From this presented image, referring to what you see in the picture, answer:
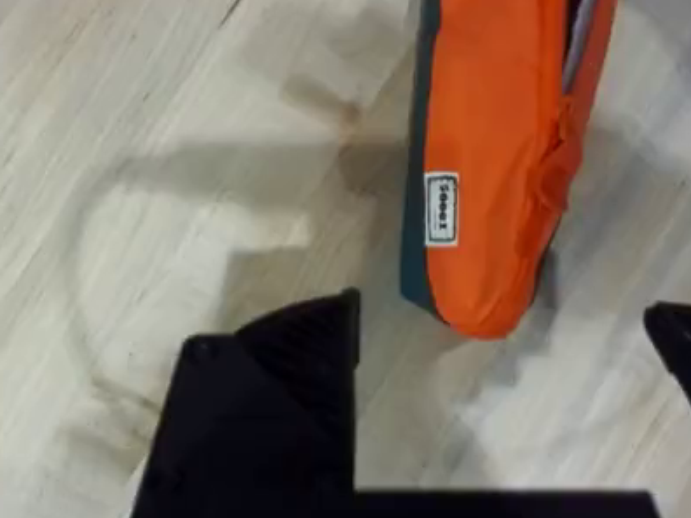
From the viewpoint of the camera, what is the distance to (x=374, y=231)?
1.185 ft

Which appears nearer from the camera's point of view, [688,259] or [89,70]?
[89,70]

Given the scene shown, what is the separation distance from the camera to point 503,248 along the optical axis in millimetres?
284

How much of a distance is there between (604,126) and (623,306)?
0.11 m

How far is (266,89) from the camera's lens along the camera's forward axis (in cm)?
35.3

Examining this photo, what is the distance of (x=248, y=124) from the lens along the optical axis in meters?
0.35

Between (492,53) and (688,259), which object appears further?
(688,259)

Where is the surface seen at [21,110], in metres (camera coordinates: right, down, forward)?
(-0.169, -0.077, 0.339)

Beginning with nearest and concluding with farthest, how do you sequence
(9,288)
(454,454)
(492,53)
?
1. (492,53)
2. (9,288)
3. (454,454)

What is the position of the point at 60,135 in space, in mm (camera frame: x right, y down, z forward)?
(-150, -65, 341)

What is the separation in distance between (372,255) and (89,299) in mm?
155

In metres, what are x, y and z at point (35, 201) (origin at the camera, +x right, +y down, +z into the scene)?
(-0.163, -0.030, 0.340)

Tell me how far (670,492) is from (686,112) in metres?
0.23

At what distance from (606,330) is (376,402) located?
0.479 ft

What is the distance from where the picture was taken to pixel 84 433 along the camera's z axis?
1.132 feet

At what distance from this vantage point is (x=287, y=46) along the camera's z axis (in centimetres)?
35.4

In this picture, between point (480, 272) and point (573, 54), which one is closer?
point (573, 54)

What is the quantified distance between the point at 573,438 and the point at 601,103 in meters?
0.20

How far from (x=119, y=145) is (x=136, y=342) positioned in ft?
0.35

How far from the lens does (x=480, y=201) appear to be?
29.5 cm

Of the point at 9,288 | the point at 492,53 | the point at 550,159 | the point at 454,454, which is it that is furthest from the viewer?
the point at 454,454

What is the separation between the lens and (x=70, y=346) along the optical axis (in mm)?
344

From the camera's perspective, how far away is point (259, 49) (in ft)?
1.15
